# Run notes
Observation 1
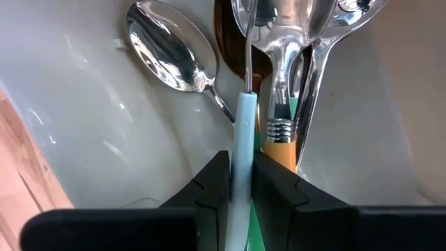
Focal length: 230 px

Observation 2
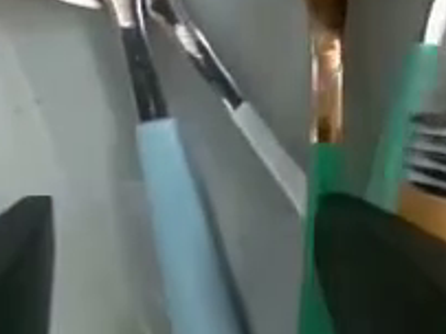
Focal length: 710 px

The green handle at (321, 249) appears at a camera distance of 11 cm.
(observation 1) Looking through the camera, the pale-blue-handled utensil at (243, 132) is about 10 cm away.
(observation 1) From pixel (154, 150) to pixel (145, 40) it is 7 cm.
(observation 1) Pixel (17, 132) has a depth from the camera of 16 cm.
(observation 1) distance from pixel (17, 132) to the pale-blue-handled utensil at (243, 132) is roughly 16 cm
